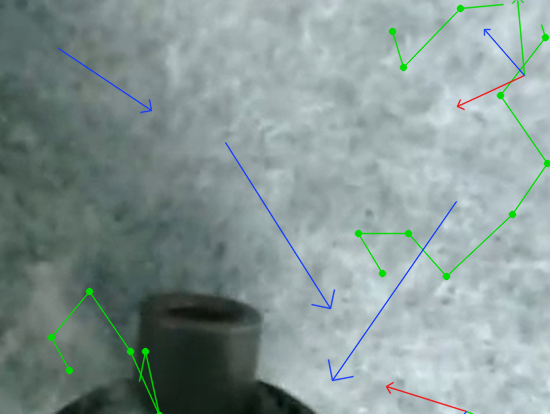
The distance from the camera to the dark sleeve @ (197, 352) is eleven centimetres.
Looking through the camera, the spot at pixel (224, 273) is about fourteen centimetres away.
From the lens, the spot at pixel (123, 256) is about fourteen centimetres away.
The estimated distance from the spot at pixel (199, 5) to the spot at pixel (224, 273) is five centimetres.
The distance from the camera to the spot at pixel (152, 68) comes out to fourteen centimetres.
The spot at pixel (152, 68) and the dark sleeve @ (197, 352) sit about six centimetres from each other.
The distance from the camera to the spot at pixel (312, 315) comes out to fourteen centimetres.
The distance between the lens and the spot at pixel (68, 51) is fourteen centimetres.
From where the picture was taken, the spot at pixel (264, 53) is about fourteen centimetres away.
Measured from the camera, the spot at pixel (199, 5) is fourteen centimetres away.
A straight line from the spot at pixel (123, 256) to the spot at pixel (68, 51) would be four centimetres long.
